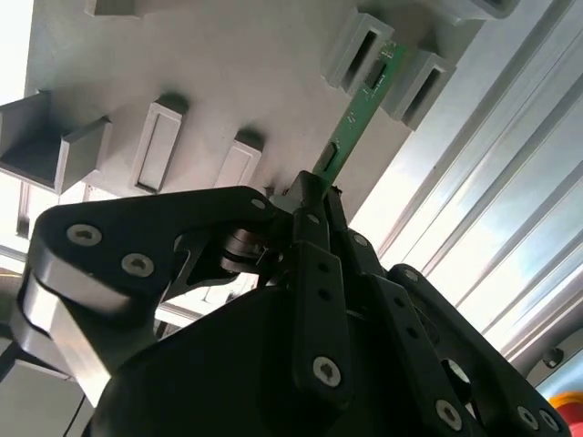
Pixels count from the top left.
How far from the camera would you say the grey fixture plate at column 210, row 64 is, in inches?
7.5 inches
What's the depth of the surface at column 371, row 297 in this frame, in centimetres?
9.9 centimetres
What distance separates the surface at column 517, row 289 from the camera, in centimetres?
27.2 centimetres
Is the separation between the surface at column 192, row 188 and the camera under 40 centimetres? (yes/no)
Yes
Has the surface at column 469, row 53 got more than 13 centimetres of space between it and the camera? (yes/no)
Yes
